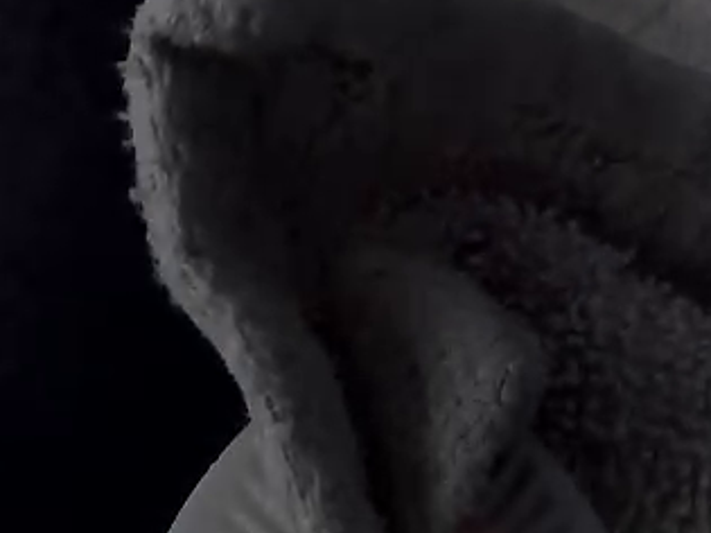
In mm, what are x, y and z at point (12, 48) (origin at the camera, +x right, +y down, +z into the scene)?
(-86, -54, 300)

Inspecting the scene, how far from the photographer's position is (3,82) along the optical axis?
0.301m

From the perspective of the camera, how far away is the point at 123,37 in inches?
10.94

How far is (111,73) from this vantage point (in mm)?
278

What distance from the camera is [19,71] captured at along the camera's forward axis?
0.976 ft

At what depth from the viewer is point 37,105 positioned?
29.2 cm

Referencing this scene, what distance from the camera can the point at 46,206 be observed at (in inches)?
11.26

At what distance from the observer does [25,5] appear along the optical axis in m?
0.299

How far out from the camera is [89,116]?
281 millimetres

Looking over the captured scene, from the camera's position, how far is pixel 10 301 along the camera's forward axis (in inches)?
11.41
